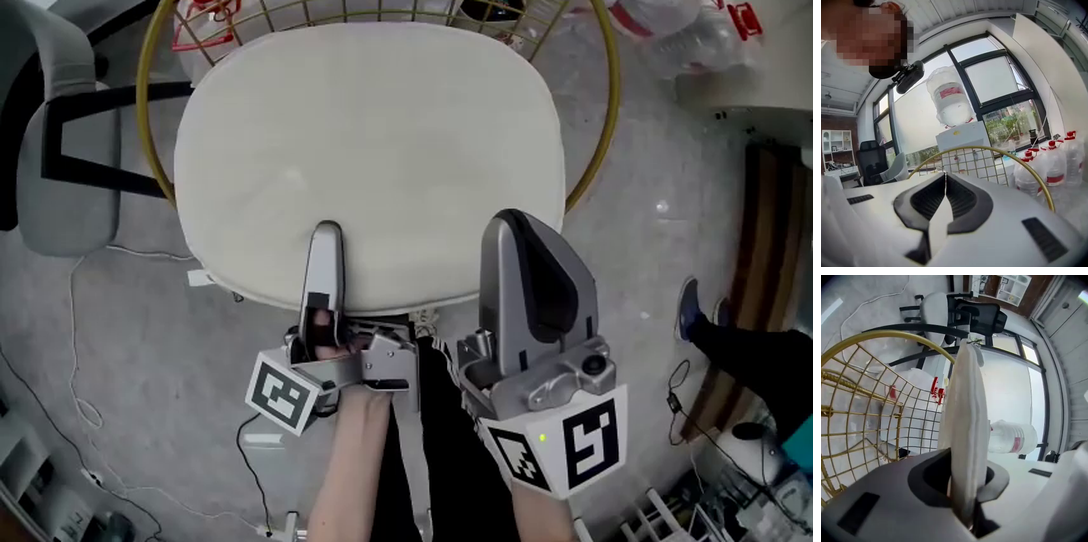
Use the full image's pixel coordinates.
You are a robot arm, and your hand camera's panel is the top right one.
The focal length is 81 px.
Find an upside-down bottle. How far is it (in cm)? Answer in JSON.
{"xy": [949, 100], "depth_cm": 49.9}
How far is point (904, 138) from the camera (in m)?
1.571
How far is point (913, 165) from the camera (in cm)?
149.7
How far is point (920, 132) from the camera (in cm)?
139.4
